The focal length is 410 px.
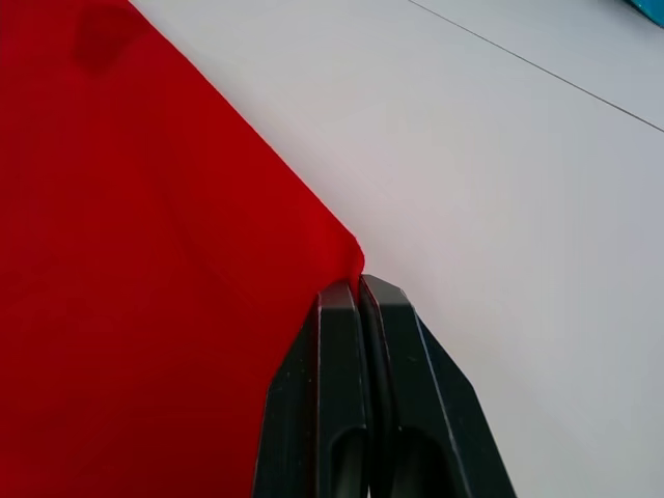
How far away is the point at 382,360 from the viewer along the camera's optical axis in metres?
0.06

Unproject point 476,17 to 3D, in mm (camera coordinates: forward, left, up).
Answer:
(213, -77, 120)

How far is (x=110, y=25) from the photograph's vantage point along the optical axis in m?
0.18

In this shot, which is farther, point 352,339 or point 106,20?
point 106,20

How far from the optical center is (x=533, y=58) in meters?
0.20

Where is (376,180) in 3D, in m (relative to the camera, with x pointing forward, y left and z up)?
(0.154, -0.017, 0.024)

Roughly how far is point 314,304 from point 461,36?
0.18 m

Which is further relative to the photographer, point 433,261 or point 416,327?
point 433,261

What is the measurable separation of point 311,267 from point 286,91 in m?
0.10

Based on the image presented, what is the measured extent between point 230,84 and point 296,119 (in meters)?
0.04

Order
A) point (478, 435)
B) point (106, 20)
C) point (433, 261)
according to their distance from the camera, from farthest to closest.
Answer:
point (106, 20), point (433, 261), point (478, 435)

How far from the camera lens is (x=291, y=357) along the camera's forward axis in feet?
0.22

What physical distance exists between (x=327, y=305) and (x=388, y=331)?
0.01 m

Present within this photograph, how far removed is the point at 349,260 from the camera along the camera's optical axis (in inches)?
4.81

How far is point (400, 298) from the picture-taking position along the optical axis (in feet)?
0.25

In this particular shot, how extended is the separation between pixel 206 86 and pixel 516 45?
0.502 ft

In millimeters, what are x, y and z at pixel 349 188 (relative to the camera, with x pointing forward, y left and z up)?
(148, -6, 20)

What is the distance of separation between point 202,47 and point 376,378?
18.6 centimetres

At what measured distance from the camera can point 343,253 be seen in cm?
12.3

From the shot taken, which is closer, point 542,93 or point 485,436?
point 485,436

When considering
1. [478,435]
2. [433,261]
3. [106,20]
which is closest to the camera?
[478,435]

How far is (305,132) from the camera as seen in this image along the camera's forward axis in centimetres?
16.6

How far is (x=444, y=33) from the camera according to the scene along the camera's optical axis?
0.21m
